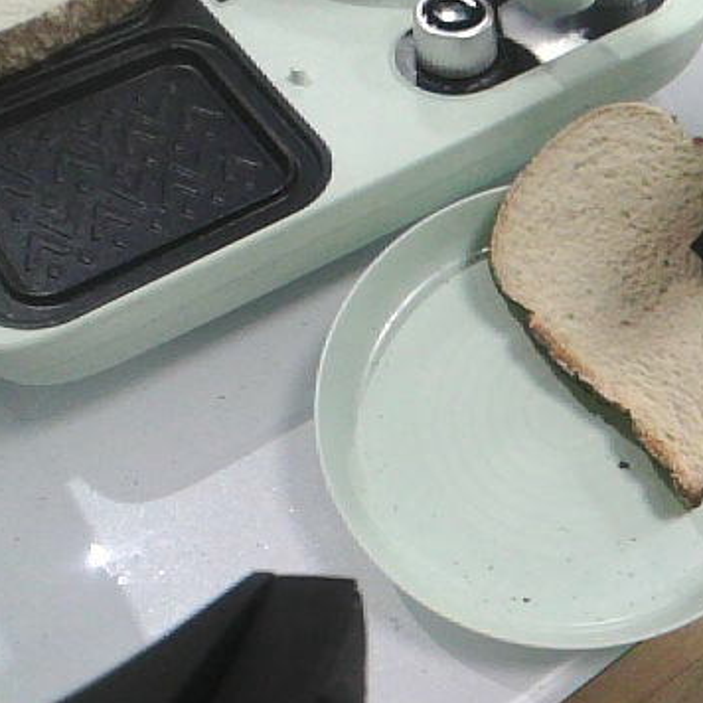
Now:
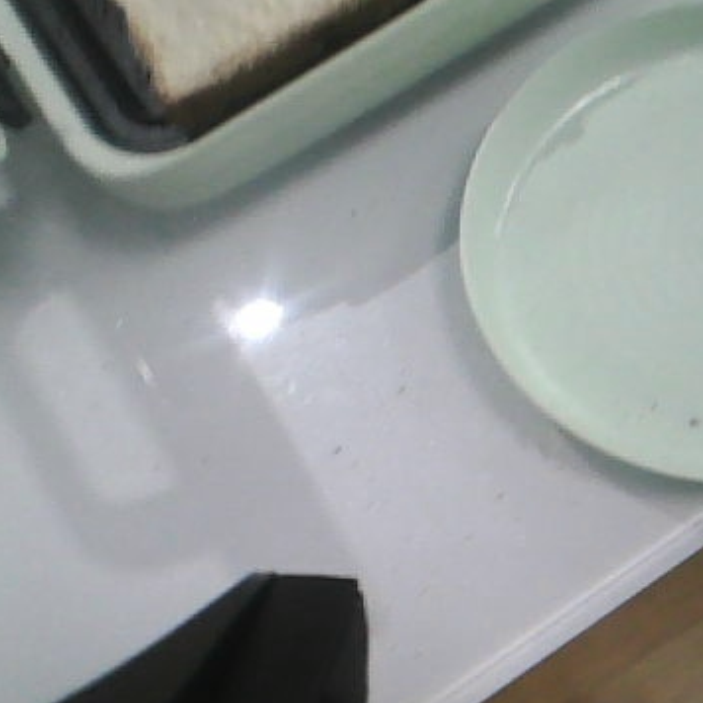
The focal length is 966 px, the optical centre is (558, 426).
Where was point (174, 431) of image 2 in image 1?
[12, 605]
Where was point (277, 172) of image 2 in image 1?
[146, 363]
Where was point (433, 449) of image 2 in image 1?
hidden
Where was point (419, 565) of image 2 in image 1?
out of view
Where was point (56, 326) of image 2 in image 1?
out of view
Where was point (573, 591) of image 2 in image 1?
out of view
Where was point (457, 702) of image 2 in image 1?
out of view
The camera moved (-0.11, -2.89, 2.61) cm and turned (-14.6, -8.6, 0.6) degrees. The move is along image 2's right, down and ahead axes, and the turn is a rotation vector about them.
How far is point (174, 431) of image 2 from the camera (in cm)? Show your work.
Same point in image 1: (12, 605)
Lens distortion: small
With the camera's turn undone = (12, 605) rotated by (14.6, 8.6, -0.6) degrees = (197, 357)
Shift in y = 357 - 431 = -74 px
Pixels from centre = 357 - 426 = -69 px
Depth = (focal length * move down - pixels from centre * move ahead) / shift = (966 * (-2.89) - (-69) * 2.61) / (-74) = (-2791.74 - (-180.09)) / (-74) = -2611.65 / (-74) = 35.3 cm
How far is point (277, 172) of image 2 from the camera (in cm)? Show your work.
Same point in image 1: (146, 363)
Lens distortion: small
With the camera's turn undone = (146, 363) rotated by (14.6, 8.6, -0.6) degrees = (291, 119)
Shift in y = 119 - 172 = -53 px
Pixels from centre = 119 - 426 = -307 px
Depth = (focal length * move down - pixels from centre * move ahead) / shift = (966 * (-2.89) - (-307) * 2.61) / (-53) = (-2791.74 - (-801.27)) / (-53) = -1990.47 / (-53) = 37.6 cm
